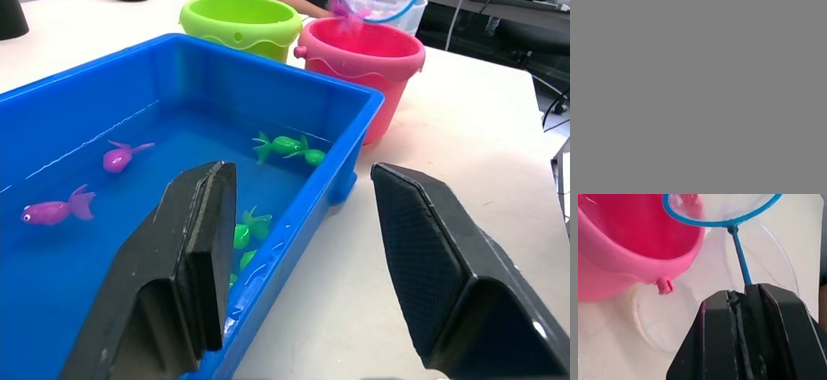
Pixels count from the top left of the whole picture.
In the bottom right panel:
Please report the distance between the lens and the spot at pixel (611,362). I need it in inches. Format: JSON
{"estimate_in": 9.5}
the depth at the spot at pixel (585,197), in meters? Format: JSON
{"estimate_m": 0.254}
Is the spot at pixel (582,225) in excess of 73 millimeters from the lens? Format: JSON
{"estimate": true}
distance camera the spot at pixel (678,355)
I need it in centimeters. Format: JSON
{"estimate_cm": 6.7}
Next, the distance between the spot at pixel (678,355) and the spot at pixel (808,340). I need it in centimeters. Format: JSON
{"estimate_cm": 2.7}
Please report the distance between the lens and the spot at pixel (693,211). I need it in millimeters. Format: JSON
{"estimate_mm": 222}
